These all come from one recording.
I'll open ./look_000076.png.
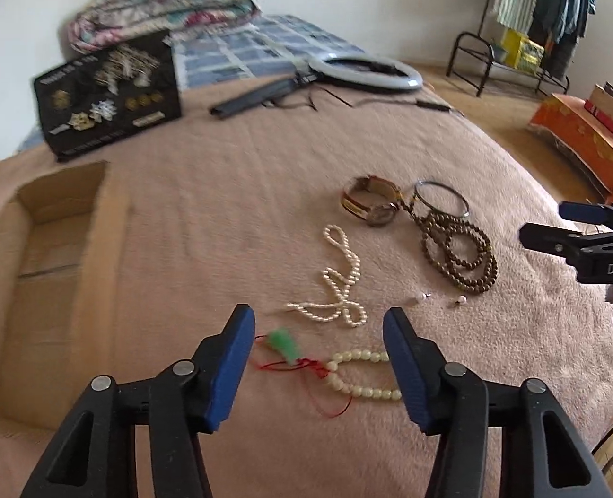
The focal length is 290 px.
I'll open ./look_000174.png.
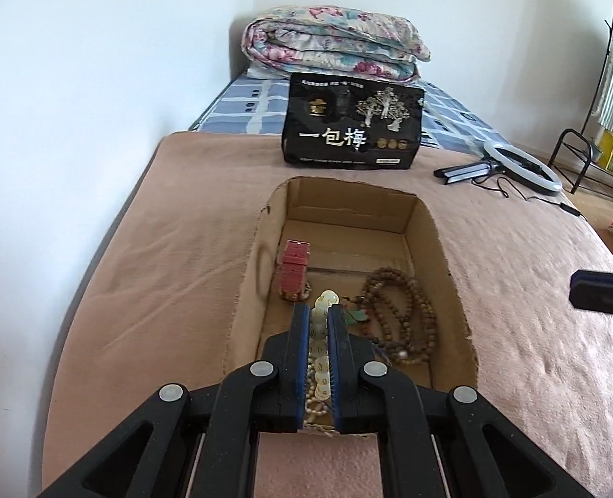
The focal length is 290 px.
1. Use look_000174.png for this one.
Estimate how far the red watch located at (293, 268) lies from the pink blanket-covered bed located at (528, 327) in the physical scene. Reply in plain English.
The direct distance between the pink blanket-covered bed located at (528, 327) and the red watch located at (293, 268) works out to 11 inches.
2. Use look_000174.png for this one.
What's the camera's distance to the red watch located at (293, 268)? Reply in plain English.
The red watch located at (293, 268) is at a depth of 10 inches.
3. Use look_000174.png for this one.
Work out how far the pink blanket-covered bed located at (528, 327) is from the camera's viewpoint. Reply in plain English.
From where the picture was taken, the pink blanket-covered bed located at (528, 327) is about 10 inches away.
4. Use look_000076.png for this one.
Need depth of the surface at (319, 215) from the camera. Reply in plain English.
The surface at (319, 215) has a depth from the camera of 11 inches.
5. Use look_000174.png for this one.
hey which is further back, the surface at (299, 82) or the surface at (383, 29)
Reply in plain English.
As for the surface at (299, 82) and the surface at (383, 29), the farther away is the surface at (383, 29).
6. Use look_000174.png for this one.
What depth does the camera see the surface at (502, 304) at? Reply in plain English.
The depth of the surface at (502, 304) is 11 inches.
